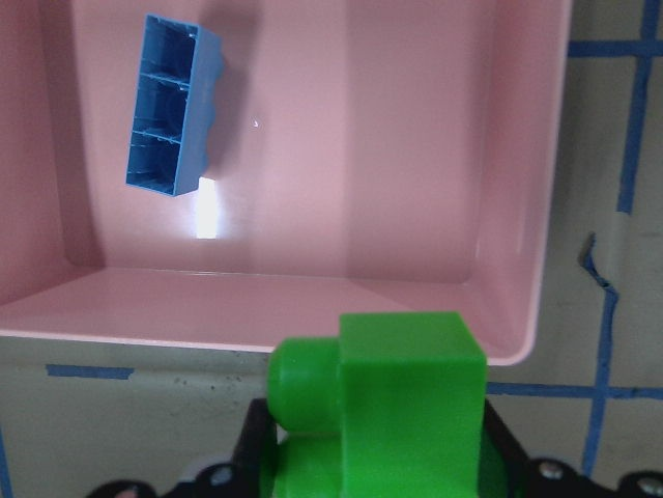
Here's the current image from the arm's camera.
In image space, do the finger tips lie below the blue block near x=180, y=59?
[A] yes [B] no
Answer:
A
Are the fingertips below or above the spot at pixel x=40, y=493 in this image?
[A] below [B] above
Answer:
B
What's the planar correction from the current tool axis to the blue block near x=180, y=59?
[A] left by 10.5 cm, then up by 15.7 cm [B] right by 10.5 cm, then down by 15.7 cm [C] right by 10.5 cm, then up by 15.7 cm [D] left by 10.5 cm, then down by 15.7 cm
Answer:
A
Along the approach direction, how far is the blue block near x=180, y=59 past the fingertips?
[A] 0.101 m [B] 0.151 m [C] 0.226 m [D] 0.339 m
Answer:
B
